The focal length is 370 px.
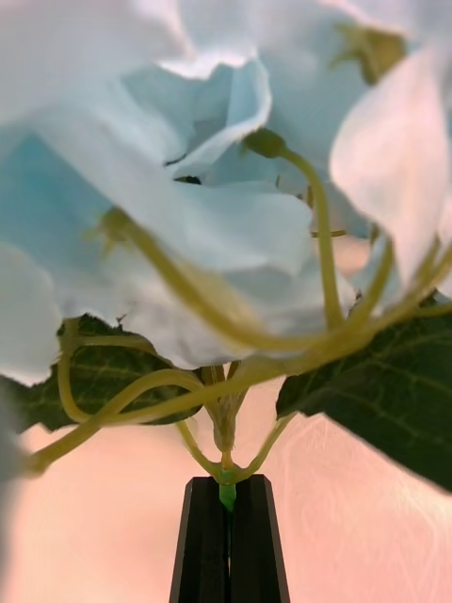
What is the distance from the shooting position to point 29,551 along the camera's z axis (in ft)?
0.51

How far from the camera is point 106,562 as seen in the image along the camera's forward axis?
6.06 inches
